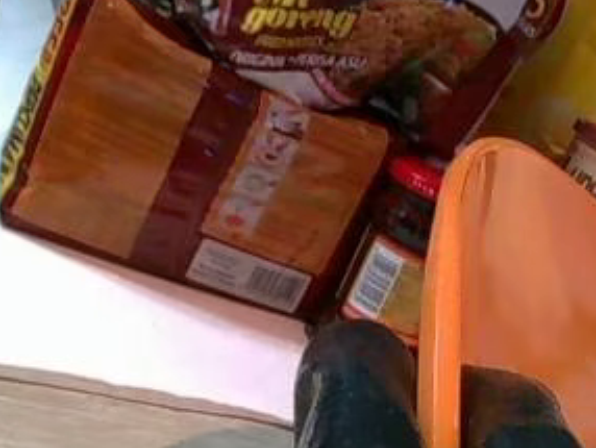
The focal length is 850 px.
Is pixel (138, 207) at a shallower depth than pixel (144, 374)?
No
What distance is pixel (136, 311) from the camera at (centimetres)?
39.6
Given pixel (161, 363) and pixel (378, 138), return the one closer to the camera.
pixel (161, 363)
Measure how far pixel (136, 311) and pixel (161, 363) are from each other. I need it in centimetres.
4.5
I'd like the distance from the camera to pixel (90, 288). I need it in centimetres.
39.8
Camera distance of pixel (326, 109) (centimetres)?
43.9
